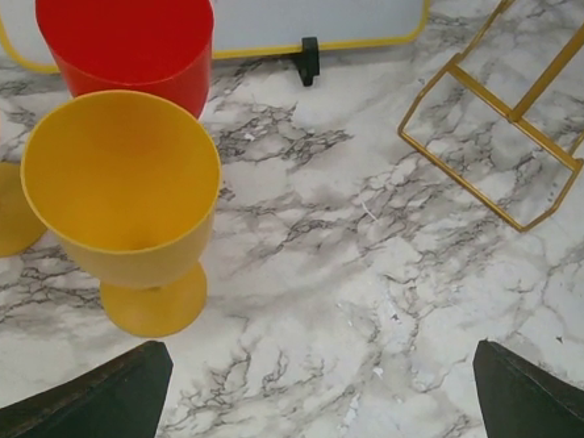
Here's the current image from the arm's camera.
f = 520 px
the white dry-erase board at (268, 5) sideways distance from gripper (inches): left: 2.2
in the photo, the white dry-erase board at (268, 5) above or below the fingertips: above
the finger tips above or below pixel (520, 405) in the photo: above
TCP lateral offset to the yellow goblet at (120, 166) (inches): left: 4.5
